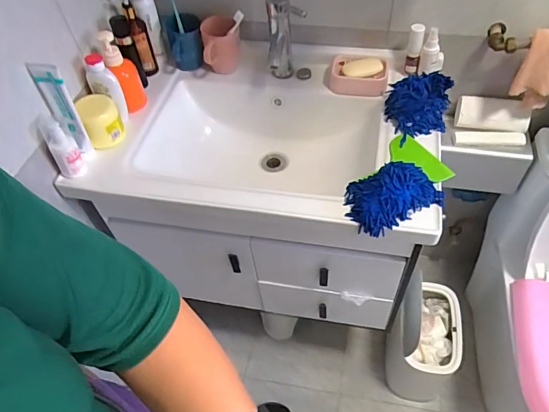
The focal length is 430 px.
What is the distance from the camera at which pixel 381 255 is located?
81.6cm

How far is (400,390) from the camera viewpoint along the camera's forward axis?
125.8 centimetres

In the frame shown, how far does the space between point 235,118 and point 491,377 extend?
103.5 cm

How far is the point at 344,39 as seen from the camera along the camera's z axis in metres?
0.995

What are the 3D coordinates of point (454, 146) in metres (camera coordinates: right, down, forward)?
(0.425, -0.139, 0.999)

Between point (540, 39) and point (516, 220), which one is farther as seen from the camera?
point (516, 220)

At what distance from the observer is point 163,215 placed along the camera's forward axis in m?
0.874

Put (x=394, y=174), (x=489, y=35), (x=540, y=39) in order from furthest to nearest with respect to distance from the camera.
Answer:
(x=489, y=35) > (x=540, y=39) > (x=394, y=174)

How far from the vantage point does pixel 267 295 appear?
3.437 feet

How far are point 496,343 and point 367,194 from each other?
0.845 m

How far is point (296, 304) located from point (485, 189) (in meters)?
0.561

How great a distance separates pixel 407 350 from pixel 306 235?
0.475m

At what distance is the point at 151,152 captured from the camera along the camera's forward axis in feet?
3.382

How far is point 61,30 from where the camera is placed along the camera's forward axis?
827 millimetres

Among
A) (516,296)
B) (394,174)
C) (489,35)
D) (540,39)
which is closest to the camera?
(394,174)

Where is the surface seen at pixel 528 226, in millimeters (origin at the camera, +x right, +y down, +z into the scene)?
(610, 50, 1005)

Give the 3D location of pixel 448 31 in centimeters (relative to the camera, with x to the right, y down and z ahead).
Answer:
(38.1, -37.9, 93.5)

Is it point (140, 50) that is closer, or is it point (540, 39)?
point (540, 39)

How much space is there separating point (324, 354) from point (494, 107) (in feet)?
2.848

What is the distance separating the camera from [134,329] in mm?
334

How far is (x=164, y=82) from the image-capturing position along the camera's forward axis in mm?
1090

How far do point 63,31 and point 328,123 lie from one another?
570 mm

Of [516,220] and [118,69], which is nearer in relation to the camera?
[118,69]
